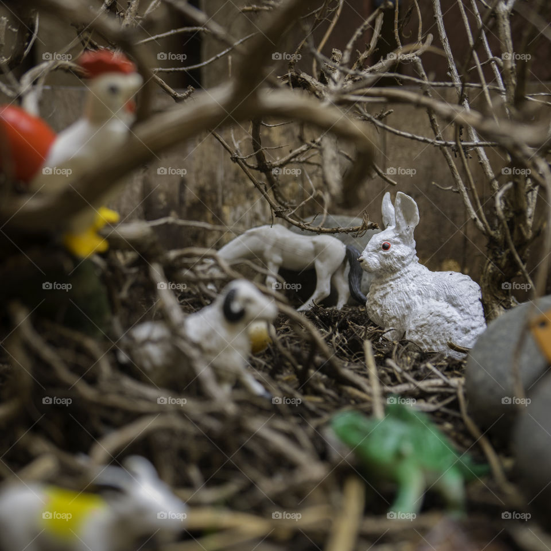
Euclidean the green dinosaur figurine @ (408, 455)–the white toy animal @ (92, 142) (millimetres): 118
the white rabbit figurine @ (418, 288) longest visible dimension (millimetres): 74
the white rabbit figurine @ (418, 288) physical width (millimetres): 40
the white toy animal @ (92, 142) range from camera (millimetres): 213
